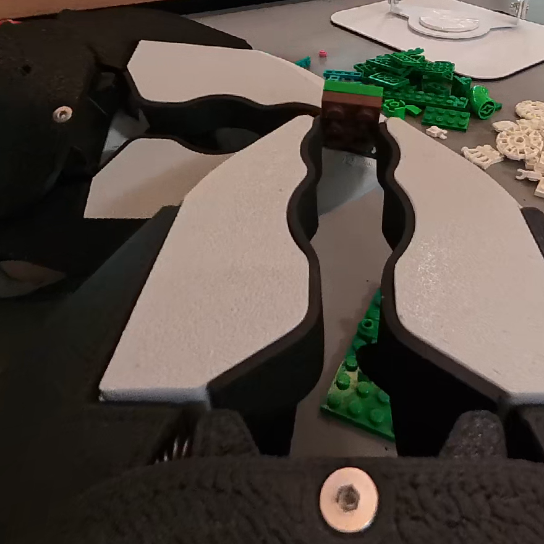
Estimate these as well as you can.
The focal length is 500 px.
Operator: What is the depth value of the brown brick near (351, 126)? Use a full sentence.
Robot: The z-distance from the camera to the brown brick near (351, 126) is 13.1 cm.
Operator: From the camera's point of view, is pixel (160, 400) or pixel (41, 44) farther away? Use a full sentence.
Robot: Comparing pixel (160, 400) and pixel (41, 44), the more distant object is pixel (41, 44).
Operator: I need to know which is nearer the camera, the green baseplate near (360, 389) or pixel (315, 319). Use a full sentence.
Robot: Comparing how far the green baseplate near (360, 389) and pixel (315, 319) are from the camera, the nearer is pixel (315, 319).
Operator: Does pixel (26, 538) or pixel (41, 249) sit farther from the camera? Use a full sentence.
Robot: Of pixel (26, 538) and pixel (41, 249), the one farther from the camera is pixel (41, 249).
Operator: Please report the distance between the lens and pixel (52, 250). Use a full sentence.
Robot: The photo places pixel (52, 250) at a depth of 15.8 cm.
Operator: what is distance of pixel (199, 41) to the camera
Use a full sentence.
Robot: Pixel (199, 41) is at a depth of 16.1 cm.
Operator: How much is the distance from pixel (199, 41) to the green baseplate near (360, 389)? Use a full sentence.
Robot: The actual distance between pixel (199, 41) and the green baseplate near (360, 389) is close to 13.6 cm.
